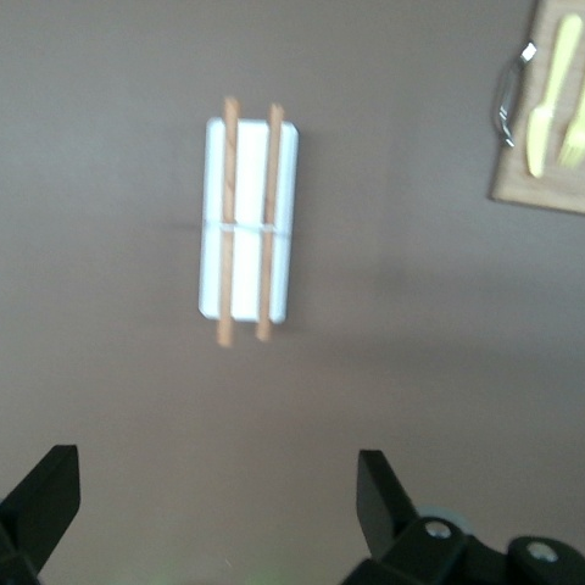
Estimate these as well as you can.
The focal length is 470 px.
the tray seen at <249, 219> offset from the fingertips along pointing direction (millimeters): 394
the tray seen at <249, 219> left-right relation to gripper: right
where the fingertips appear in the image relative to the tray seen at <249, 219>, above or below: below
